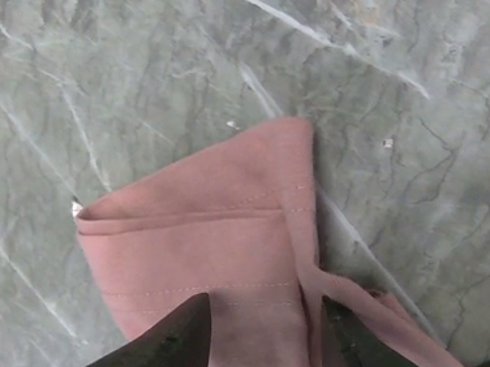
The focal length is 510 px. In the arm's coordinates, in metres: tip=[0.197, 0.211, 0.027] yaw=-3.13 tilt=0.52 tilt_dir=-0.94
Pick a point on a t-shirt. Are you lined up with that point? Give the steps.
T-shirt: at (246, 233)
Where the gripper would land: (268, 297)
Offset right in the picture ≈ -0.008 m
Offset up in the picture ≈ 0.019 m
Picture right, in the arm's axes = (cos(yaw), sin(yaw)) = (cos(-3.13), sin(-3.13)) = (-1.000, -0.012)
Picture up, in the arm's axes = (-sin(yaw), cos(yaw)) = (0.012, -1.000)
Move = offset right × picture right + offset up × picture up = -0.008 × (-1.000, -0.012) + 0.019 × (0.012, -1.000) = (0.008, -0.019) m
New position = tip + move = (0.197, 0.211) + (0.008, -0.019) = (0.205, 0.192) m
Distance to move = √(0.008² + (-0.019)²) = 0.021 m
Lined up (within 0.02 m)? 0.021 ≥ 0.02, so no
